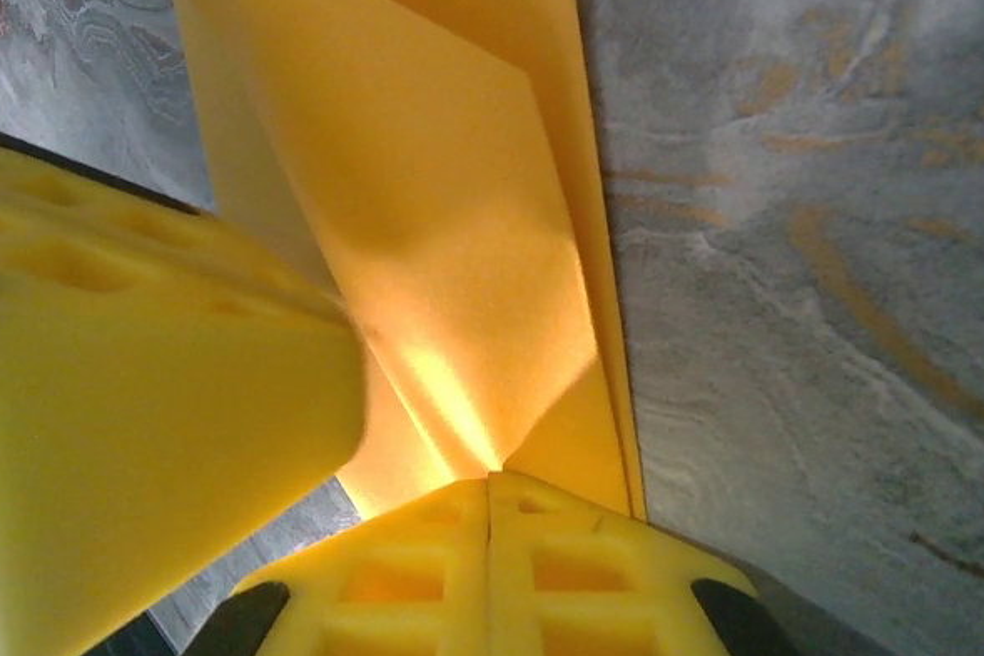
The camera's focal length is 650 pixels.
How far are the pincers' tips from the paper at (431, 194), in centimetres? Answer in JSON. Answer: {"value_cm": 4.6}
